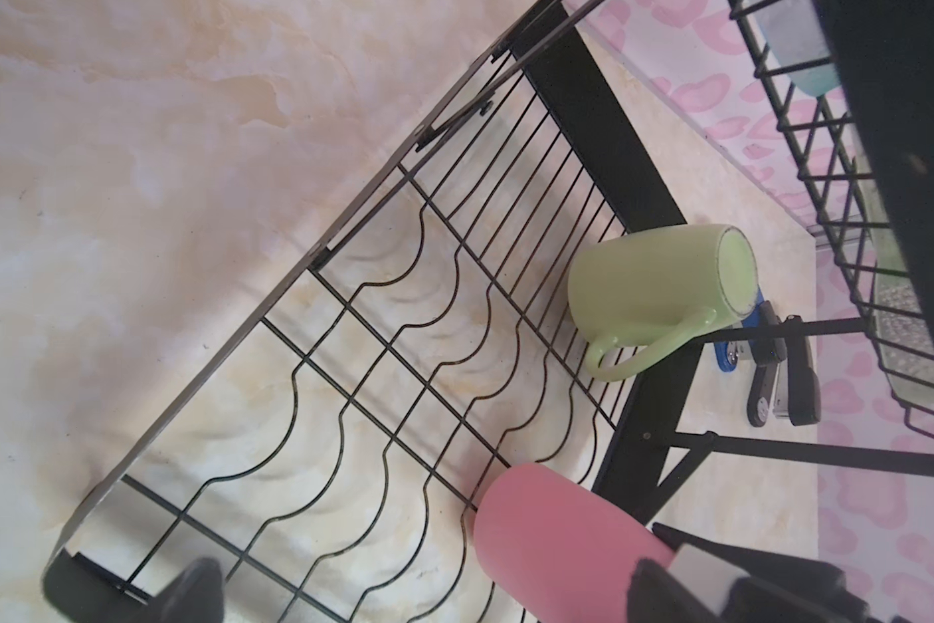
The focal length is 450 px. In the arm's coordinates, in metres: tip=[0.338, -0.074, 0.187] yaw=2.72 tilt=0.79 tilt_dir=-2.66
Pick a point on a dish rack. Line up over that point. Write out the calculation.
Dish rack: at (399, 375)
Where the gripper would land: (240, 469)
Offset right in the picture ≈ 0.096 m
Offset up in the picture ≈ 0.049 m
Picture right, in the arm's axes = (cos(yaw), sin(yaw)) = (cos(2.72), sin(2.72)) = (-0.912, 0.409)
Picture up, in the arm's axes = (-sin(yaw), cos(yaw)) = (-0.409, -0.912)
Move = offset right × picture right + offset up × picture up = 0.096 × (-0.912, 0.409) + 0.049 × (-0.409, -0.912) = (-0.108, -0.005) m
Target = tip + move = (0.338, -0.074) + (-0.108, -0.005) = (0.230, -0.079) m
Distance to move = √((-0.108)² + (-0.005)²) = 0.108 m
Lined up to begin with (within 0.02 m)? 0.108 ≥ 0.02, so no
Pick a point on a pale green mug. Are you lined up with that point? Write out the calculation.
Pale green mug: at (660, 284)
Where the gripper would land: (240, 469)
Offset right in the picture ≈ 0.244 m
Offset up in the picture ≈ 0.106 m
Picture right, in the arm's axes = (cos(yaw), sin(yaw)) = (cos(2.72), sin(2.72)) = (-0.912, 0.409)
Picture up, in the arm's axes = (-sin(yaw), cos(yaw)) = (-0.409, -0.912)
Move = offset right × picture right + offset up × picture up = 0.244 × (-0.912, 0.409) + 0.106 × (-0.409, -0.912) = (-0.266, 0.003) m
Target = tip + move = (0.338, -0.074) + (-0.266, 0.003) = (0.072, -0.071) m
Distance to move = √((-0.266)² + 0.003²) = 0.266 m
Lined up (within 0.02 m)? 0.266 ≥ 0.02, so no
